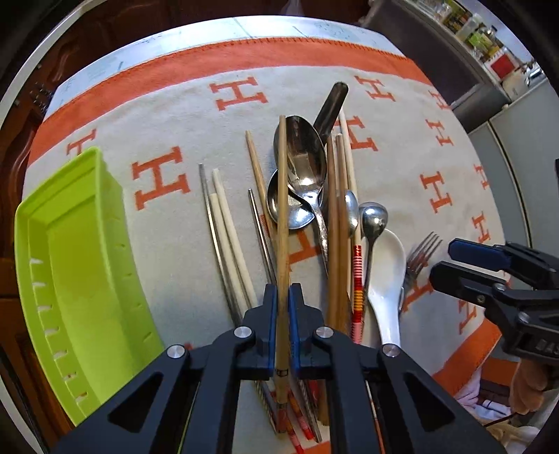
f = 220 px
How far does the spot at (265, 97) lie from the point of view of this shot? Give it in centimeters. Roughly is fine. I'd say 17 centimeters.
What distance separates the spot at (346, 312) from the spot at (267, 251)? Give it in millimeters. It's about 71 millimeters.
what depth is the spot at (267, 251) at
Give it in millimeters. The depth is 149 millimeters.
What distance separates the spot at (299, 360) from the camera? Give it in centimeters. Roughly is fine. 7 centimeters, roughly.
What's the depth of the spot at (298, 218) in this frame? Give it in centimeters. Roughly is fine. 15 centimeters from the camera.
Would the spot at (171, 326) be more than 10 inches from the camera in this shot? no
